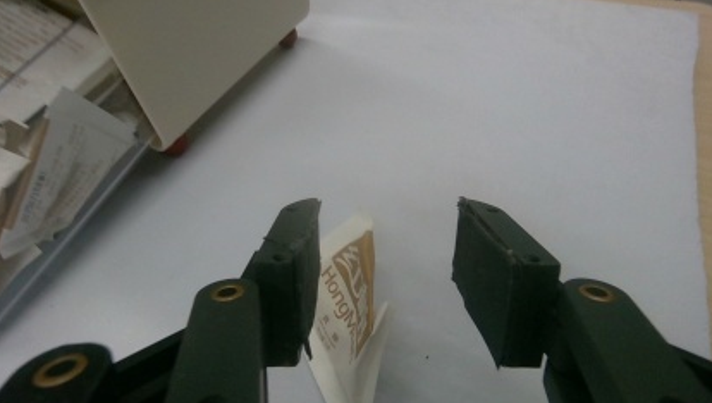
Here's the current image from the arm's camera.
Which is nearer to the camera, would you say: pixel (317, 37) or pixel (30, 231)? Answer in a sentence. Answer: Pixel (30, 231) is in front.
Depth of pixel (487, 353) from the viewer (cm)? Roughly is fine. Answer in a sentence. Answer: The depth is 13 cm.
Please tell me the depth of pixel (165, 38) as seen from the camera. Answer in cm. Roughly is fine. Answer in a sentence. Answer: Its depth is about 17 cm.
